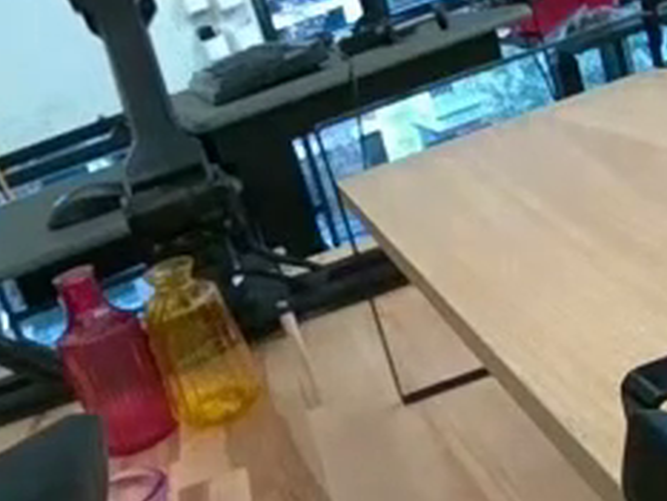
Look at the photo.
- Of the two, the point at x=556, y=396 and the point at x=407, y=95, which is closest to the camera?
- The point at x=556, y=396
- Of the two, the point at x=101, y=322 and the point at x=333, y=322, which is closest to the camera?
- The point at x=101, y=322
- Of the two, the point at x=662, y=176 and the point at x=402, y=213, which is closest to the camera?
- The point at x=662, y=176
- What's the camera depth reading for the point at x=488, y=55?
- 125.0 centimetres
